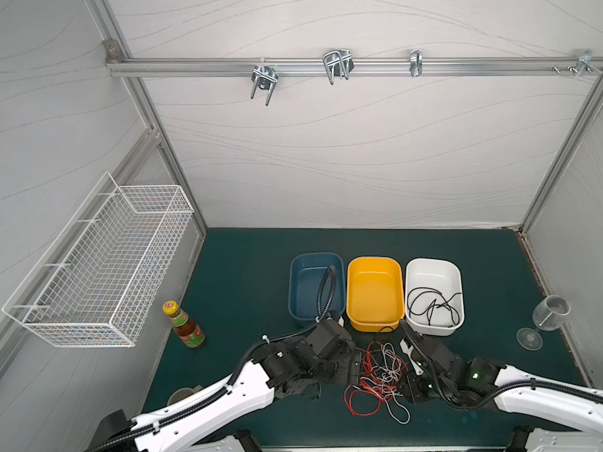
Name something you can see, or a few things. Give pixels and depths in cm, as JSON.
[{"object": "black cable", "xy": [446, 305], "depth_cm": 103.3}, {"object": "sauce bottle yellow cap", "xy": [191, 335], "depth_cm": 88.5}, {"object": "white plastic bin", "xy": [434, 306], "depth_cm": 100.9}, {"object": "white wire basket", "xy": [92, 285], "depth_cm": 68.5}, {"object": "yellow plastic bin", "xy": [375, 294], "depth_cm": 103.4}, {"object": "metal crossbar rail", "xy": [253, 67], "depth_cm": 78.7}]
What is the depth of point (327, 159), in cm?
104.1
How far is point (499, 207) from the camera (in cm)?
119.2
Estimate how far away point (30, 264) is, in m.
0.58
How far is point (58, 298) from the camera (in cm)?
60.9
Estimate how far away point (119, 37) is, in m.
0.77
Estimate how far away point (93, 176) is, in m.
0.74
